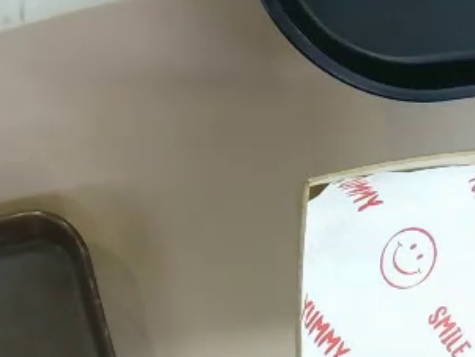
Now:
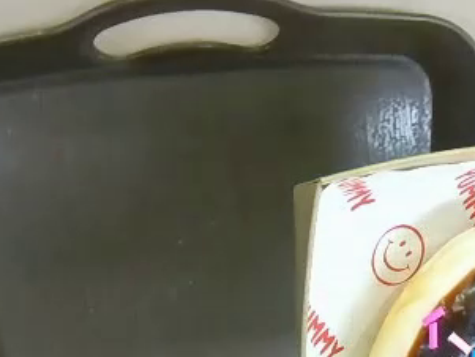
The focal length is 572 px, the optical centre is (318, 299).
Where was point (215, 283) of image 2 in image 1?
out of view
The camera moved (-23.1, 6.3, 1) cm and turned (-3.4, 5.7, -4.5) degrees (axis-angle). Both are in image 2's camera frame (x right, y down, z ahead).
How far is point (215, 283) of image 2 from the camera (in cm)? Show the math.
Same point in image 1: out of view, so can't triangulate
Depth by eye ≈ 30.0 cm
